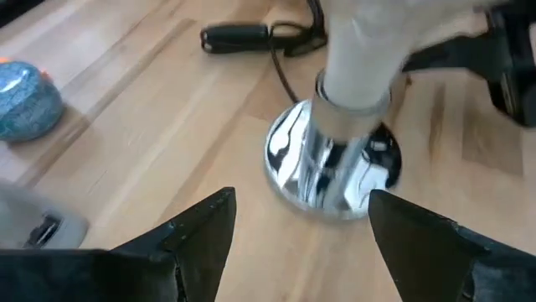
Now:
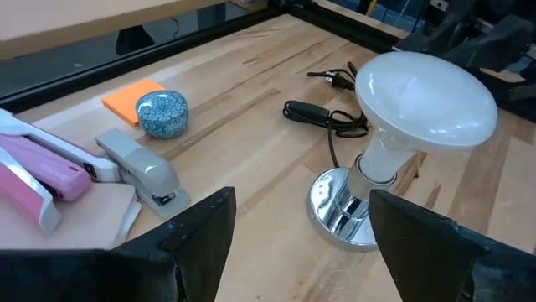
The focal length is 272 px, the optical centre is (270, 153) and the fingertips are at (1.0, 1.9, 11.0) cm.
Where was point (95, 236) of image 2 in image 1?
out of view
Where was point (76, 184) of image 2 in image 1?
out of view
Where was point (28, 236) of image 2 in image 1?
out of view
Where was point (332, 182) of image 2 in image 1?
[293, 128]
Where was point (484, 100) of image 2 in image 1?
out of view
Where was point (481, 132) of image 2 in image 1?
out of view
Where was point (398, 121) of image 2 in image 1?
out of view
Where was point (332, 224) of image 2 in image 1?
[308, 191]
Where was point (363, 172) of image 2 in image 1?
[333, 100]
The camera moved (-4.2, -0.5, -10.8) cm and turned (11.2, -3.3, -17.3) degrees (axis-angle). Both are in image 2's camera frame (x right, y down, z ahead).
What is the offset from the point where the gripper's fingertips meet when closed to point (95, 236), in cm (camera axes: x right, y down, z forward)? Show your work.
Same point in image 1: out of view, so can't triangulate
Depth by eye ~ 23.6 cm
Right of the camera ~ -15.4 cm
Down from the camera ~ 7.3 cm
From the fingertips = (right, down, depth) - fingertips = (-15.4, 7.3, 23.6) - (1.0, 1.9, 11.0) = (-16.4, 5.4, 12.6) cm
Would closing now pinch that exact spot? no
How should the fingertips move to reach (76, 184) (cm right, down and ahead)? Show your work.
Same point in image 1: out of view, so can't triangulate
Depth by eye ~ 25.0 cm
Right of the camera ~ -18.0 cm
Down from the camera ~ 2.9 cm
From the fingertips = (right, down, depth) - fingertips = (-18.0, 2.9, 25.0) - (1.0, 1.9, 11.0) = (-19.0, 1.0, 14.0) cm
Would closing now pinch that exact spot? no
